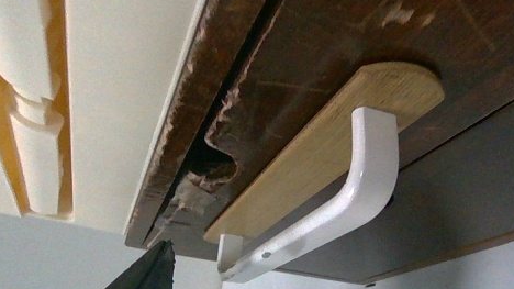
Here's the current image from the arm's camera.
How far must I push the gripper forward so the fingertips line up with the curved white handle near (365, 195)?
1.7cm.
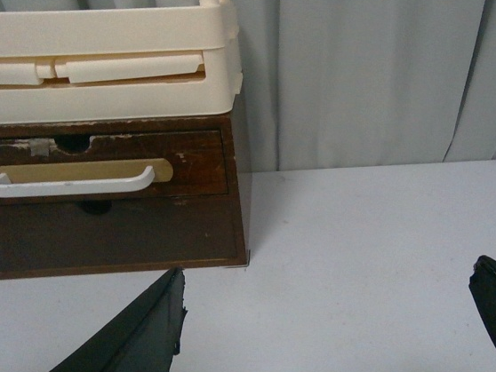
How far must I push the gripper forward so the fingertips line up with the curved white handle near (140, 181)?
25.7cm.
